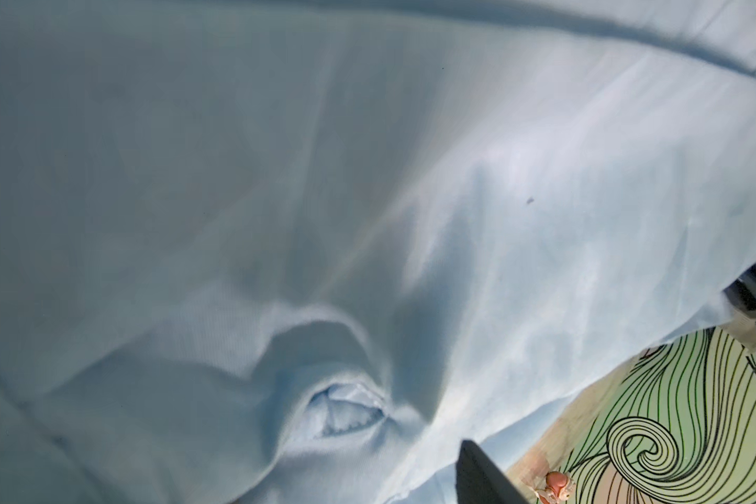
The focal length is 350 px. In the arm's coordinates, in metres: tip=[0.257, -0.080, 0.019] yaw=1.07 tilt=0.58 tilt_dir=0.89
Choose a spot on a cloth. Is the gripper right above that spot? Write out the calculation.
Cloth: pixel (469, 216)
Going straight down, the gripper lands at: (329, 436)
Offset right in the image ≈ 0.042 m
Offset up in the image ≈ 0.053 m
Image right, in the arm's axes = (cos(yaw), sin(yaw)) = (cos(1.07), sin(1.07)) = (0.480, 0.877)
Image up, in the arm's axes = (-sin(yaw), cos(yaw)) = (-0.877, 0.480)
Move = offset right * image right + offset up * image up = 0.042 * (0.480, 0.877) + 0.053 * (-0.877, 0.480) = (-0.026, 0.062) m
Target = tip + move = (0.257, -0.080) + (-0.026, 0.062) = (0.231, -0.018) m
Length of the move = sqrt((-0.026)^2 + 0.062^2) = 0.067 m
Lined up (within 0.02 m)? 0.067 >= 0.02, so no
